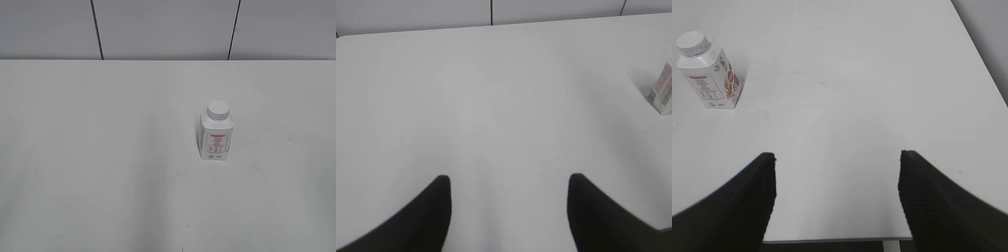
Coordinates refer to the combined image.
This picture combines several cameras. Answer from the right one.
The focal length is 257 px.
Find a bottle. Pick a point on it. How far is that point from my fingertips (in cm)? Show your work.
Where the fingertips would meet: pixel (838, 170), depth ≈ 12.1 cm
Bottle: pixel (712, 79), depth ≈ 39.0 cm
Ahead = object depth - fingertip depth = 39.0 - 12.1 = 26.9 cm
Right of the fingertips ≈ -19.2 cm
Down from the fingertips ≈ -8.2 cm
Distance = √(ahead² + right² + down²) = √(26.9² + (-19.2)² + (-8.2)²) = 34.1 cm
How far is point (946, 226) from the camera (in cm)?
7.6
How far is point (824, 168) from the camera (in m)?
0.38
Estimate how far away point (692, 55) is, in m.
0.36
